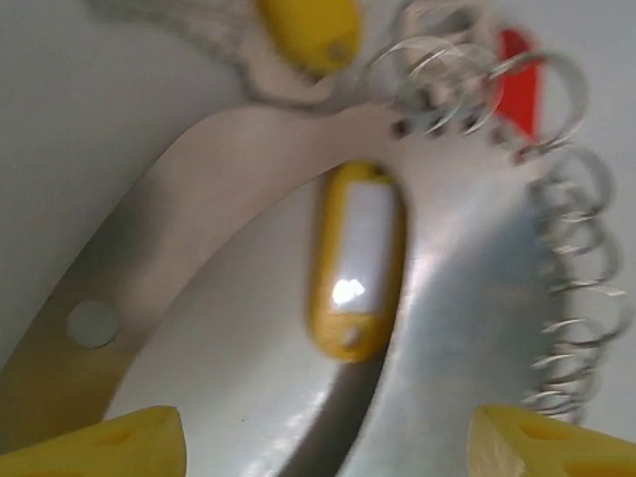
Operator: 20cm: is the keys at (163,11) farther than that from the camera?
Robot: No
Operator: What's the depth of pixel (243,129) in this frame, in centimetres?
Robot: About 11.7cm
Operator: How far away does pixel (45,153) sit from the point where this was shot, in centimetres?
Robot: About 10.2cm
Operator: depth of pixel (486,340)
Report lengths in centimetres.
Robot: About 14.9cm
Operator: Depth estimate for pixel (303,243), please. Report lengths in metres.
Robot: About 0.125m
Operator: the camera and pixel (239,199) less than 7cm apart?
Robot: No
